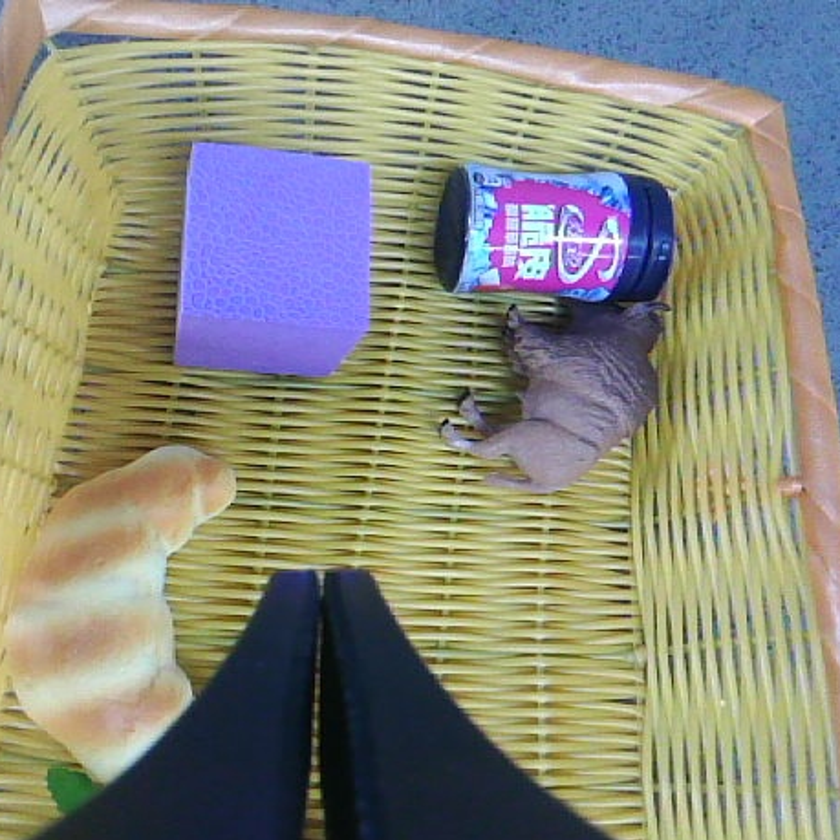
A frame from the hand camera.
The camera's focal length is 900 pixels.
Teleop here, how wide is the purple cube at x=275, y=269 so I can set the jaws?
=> 6.0 cm
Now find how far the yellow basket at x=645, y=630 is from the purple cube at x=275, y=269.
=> 18.4 cm
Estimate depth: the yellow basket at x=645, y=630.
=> 32.5 cm
